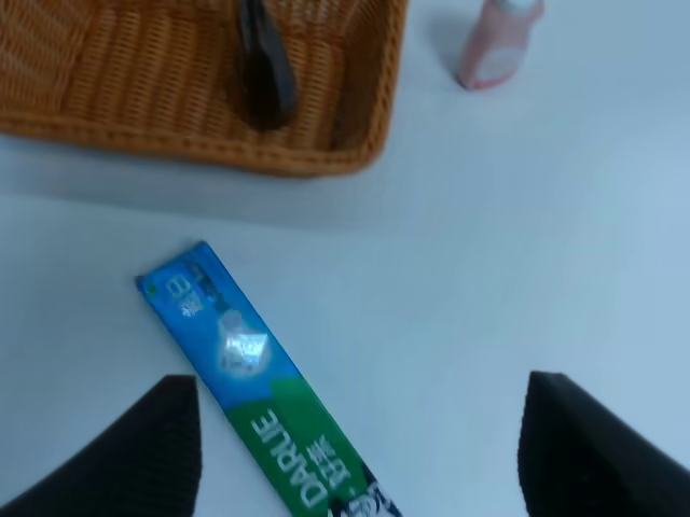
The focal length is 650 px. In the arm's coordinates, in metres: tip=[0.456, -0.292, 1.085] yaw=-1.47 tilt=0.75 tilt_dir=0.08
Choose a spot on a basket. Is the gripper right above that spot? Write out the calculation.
Basket: pixel (356, 151)
Going straight down, the gripper lands at: (340, 486)
Error right in the picture: about 0.011 m
Error up in the picture: about 0.210 m
Picture right, in the arm's axes = (cos(yaw), sin(yaw)) = (cos(-1.47), sin(-1.47)) = (0.101, -0.995)
Picture up, in the arm's axes = (-sin(yaw), cos(yaw)) = (0.995, 0.101)
Move = error right * picture right + error up * picture up = 0.011 * (0.101, -0.995) + 0.210 * (0.995, 0.101) = (0.210, 0.010) m
New position = tip + move = (0.456, -0.292) + (0.210, 0.010) = (0.666, -0.282) m
Distance to move = sqrt(0.210^2 + 0.010^2) = 0.210 m
Lined up (within 0.02 m)? 0.210 >= 0.02, so no
